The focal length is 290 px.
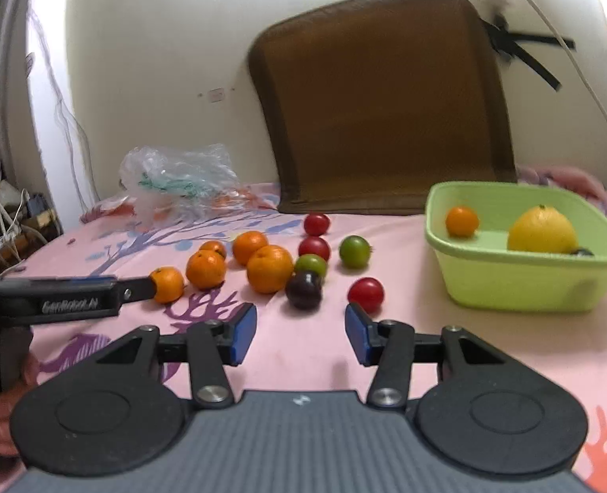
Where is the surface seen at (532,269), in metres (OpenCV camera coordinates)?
(0.136, 0.015, 0.136)

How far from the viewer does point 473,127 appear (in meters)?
0.351

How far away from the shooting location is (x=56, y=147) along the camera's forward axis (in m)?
0.617

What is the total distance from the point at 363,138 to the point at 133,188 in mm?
419

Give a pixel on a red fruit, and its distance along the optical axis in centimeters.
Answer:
[366,295], 19.7 centimeters

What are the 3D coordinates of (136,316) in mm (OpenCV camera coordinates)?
(-155, 66, 237)

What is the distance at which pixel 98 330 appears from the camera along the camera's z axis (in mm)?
220

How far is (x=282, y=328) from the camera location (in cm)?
20.2

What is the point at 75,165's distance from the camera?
2.268 feet

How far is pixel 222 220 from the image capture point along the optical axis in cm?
46.8

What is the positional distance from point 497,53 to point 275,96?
37.2 centimetres

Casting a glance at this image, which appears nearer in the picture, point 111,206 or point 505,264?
point 505,264

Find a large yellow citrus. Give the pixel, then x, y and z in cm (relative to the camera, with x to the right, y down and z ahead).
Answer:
[541, 229], at (17.1, -1.1, 16.0)

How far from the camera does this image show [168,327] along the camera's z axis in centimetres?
21.8

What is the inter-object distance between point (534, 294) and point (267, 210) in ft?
1.332

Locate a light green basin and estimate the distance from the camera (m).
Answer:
(520, 286), 0.148 m

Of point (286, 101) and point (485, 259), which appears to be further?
point (286, 101)

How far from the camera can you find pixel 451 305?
19.2 centimetres

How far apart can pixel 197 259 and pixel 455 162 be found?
0.373 m

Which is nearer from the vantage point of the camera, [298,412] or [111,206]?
[298,412]
